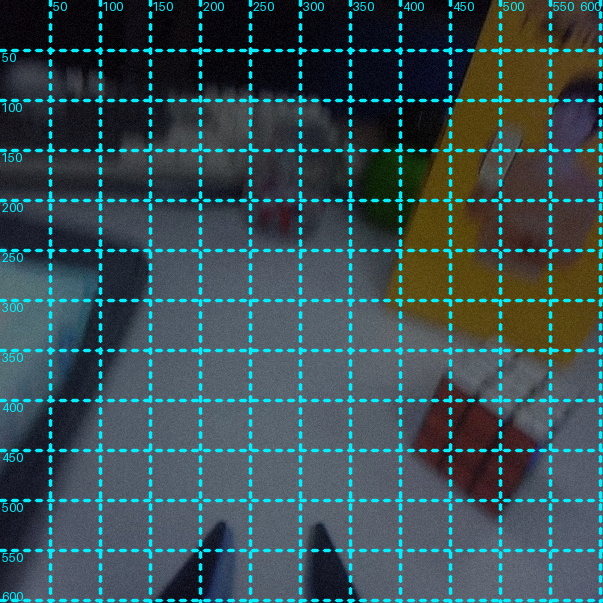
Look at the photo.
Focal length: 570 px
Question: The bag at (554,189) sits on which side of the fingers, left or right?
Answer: The answer is right.

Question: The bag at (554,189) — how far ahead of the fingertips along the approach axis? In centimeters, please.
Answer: I'd say 30.1 cm.

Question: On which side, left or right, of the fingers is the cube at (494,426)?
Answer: Confirmed: right.

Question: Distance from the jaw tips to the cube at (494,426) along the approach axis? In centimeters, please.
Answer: Close to 15.5 cm.

